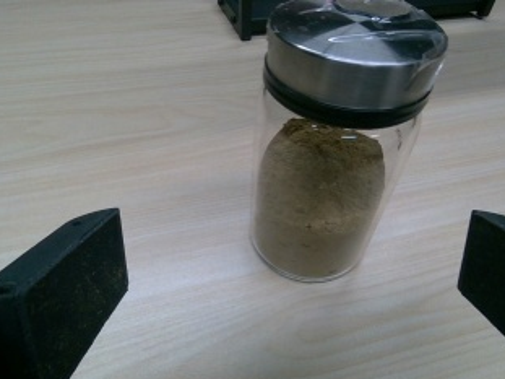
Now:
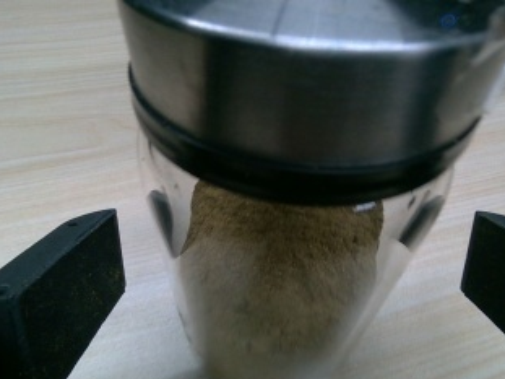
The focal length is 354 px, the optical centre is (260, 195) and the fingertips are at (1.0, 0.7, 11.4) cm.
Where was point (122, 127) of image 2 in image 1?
[185, 115]
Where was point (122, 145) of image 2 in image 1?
[188, 127]
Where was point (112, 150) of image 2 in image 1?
[180, 131]
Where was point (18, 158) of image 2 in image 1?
[110, 135]
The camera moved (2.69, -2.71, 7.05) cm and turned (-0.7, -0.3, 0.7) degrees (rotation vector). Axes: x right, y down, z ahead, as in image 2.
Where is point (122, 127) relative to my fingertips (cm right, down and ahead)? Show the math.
Match in image 1: (185, 115)
Lens distortion: small
Corrected for the turn = (185, 115) rotated by (0.7, 0.3, -0.7) degrees = (186, 111)
Shift in x = 186 - 122 = 64 px
Pixels from centre = 186 - 260 = -74 px
Depth = (focal length × move right - pixels from centre × move ahead) / shift = (354 × 2.69 - (-74) × 7.05) / 64 = (952.26 - (-521.7)) / 64 = 1473.96 / 64 = 23.0 cm
Right of the camera = (x - centre x) × depth / focal length = (122 - 260) × 23.0 / 354 = -9.0 cm
Down from the camera = (y - centre y) × depth / focal length = (127 - 195) × 23.0 / 354 = -4.4 cm
Offset = (right, down, depth) - fingertips = (-9.0, -4.4, 23.0) - (1.0, 0.7, 11.4) = (-10.0, -5.1, 11.6) cm
Would closing now pinch that exact spot? no
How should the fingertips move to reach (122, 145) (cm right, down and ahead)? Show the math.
Match in image 1: (188, 127)
Lens distortion: small
Corrected for the turn = (188, 127) rotated by (0.7, 0.3, -0.7) degrees = (189, 123)
Shift in x = 189 - 122 = 67 px
Pixels from centre = 189 - 260 = -71 px
Depth = (focal length × move right - pixels from centre × move ahead) / shift = (354 × 2.69 - (-71) × 7.05) / 67 = (952.26 - (-500.55)) / 67 = 1452.81 / 67 = 21.7 cm
Right of the camera = (x - centre x) × depth / focal length = (122 - 260) × 21.7 / 354 = -8.5 cm
Down from the camera = (y - centre y) × depth / focal length = (145 - 195) × 21.7 / 354 = -3.1 cm
Offset = (right, down, depth) - fingertips = (-8.5, -3.1, 21.7) - (1.0, 0.7, 11.4) = (-9.5, -3.8, 10.3) cm
Would closing now pinch that exact spot? no
